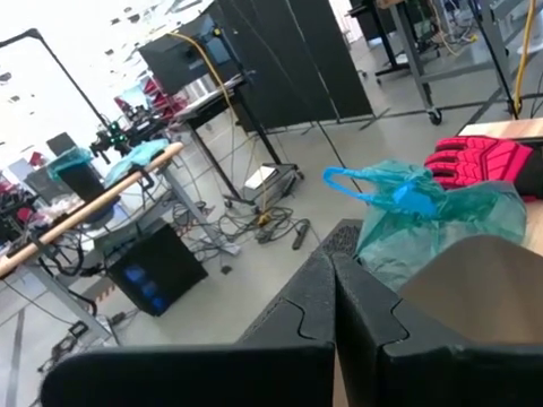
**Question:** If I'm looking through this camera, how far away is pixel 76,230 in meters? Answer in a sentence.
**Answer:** Measured from the camera, pixel 76,230 is 2.49 metres away.

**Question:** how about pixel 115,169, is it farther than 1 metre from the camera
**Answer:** yep

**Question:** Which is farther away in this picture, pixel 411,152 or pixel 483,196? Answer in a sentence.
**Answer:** Between pixel 411,152 and pixel 483,196, the object deeper in the scene is pixel 411,152.

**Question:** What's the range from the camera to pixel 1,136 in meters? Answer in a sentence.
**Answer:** The estimated depth of pixel 1,136 from the camera is 2.76 metres.

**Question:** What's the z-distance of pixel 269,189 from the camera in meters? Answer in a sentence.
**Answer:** Seen from the camera, pixel 269,189 lies at a depth of 3.21 metres.

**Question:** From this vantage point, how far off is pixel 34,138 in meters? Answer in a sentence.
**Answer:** Seen from the camera, pixel 34,138 lies at a depth of 2.88 metres.

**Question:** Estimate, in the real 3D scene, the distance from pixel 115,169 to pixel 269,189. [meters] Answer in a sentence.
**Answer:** Measured point to point, pixel 115,169 and pixel 269,189 are 1.26 metres apart.

